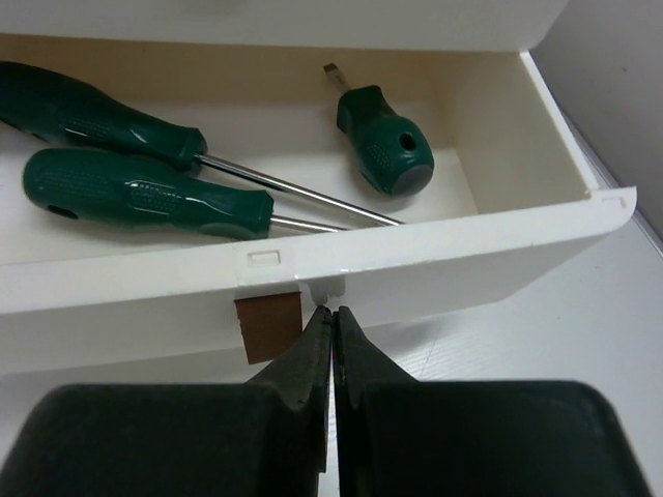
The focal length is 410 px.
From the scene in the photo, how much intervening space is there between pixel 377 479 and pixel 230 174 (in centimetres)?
20.6

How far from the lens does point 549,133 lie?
0.593ft

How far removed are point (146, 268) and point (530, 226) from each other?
132 millimetres

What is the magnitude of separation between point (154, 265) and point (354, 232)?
6.3cm

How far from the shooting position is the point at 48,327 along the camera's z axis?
0.411 feet

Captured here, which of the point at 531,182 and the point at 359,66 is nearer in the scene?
the point at 531,182

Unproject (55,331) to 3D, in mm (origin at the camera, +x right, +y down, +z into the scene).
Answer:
(-91, 26, 130)

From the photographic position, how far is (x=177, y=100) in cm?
23.6

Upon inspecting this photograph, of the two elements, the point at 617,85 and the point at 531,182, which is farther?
the point at 617,85

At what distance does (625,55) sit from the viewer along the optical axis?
1.233 ft

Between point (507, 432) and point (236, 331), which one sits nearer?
point (507, 432)

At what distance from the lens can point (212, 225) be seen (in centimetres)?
19.4

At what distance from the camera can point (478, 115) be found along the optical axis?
22.6 cm

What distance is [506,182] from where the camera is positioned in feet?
0.695

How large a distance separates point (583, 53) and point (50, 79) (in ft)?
1.511

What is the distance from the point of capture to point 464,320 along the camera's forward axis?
10.84 inches

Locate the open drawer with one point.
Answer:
(312, 269)

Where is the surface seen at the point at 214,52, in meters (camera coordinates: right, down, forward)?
(-0.075, -0.123, 0.249)
